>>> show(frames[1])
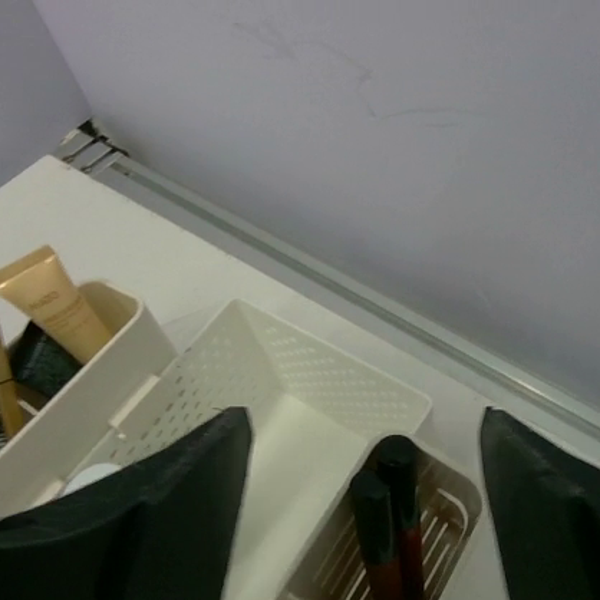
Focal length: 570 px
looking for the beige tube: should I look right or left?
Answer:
Left
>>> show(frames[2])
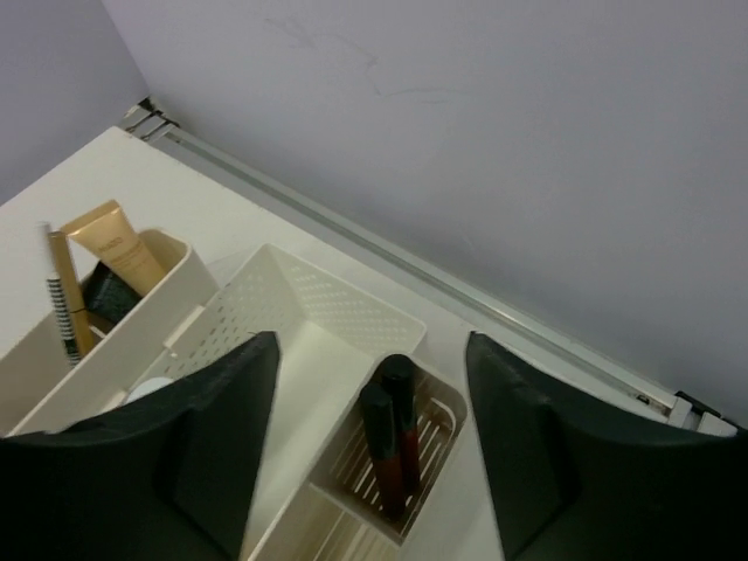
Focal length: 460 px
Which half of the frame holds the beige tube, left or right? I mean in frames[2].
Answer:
Left
